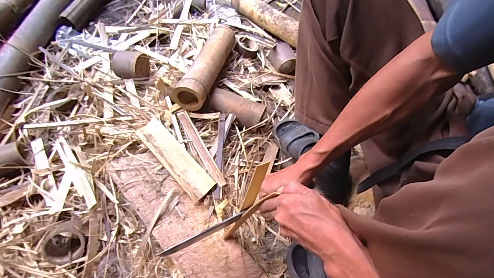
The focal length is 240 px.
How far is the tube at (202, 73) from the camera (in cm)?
68.3
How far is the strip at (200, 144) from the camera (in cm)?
59.7
